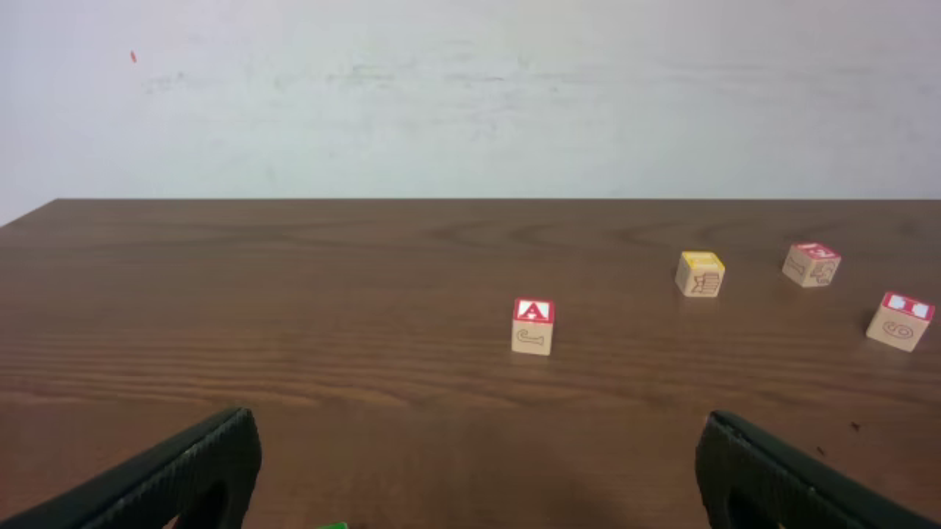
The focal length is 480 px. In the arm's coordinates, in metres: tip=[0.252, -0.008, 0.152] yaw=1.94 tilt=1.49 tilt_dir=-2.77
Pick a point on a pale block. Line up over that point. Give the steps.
Pale block: at (903, 315)
Where the gripper would land: below the picture
Offset right in the picture: about 0.321 m
Offset up in the picture: about 0.221 m
Picture right, in the arm's axes = (cos(yaw), sin(yaw)) = (cos(1.94), sin(1.94)) = (-0.361, 0.933)
Picture up, in the arm's axes = (-sin(yaw), cos(yaw)) = (-0.933, -0.361)
Move = offset right * picture right + offset up * picture up = 0.321 * (-0.361, 0.933) + 0.221 * (-0.933, -0.361) = (-0.322, 0.220) m
Target = tip + move = (0.252, -0.008) + (-0.322, 0.220) = (-0.070, 0.212) m
Distance to move = sqrt((-0.322)^2 + 0.220^2) = 0.390 m
Already lined up (within 0.02 m)? 0.390 >= 0.02, so no
